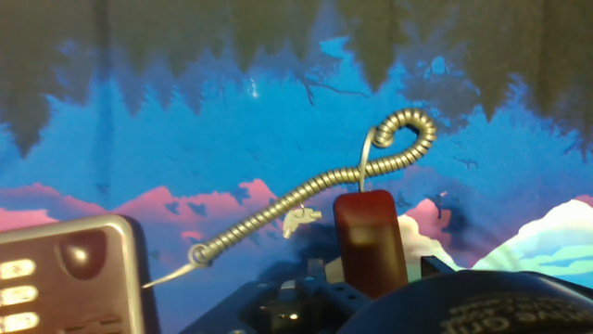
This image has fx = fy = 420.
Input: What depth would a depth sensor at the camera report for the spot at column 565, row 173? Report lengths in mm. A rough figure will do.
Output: 359
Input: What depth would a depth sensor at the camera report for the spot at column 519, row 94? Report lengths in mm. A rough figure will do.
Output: 353
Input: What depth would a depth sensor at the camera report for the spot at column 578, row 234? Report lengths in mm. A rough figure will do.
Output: 363
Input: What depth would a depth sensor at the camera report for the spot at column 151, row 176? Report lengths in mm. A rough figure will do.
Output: 335
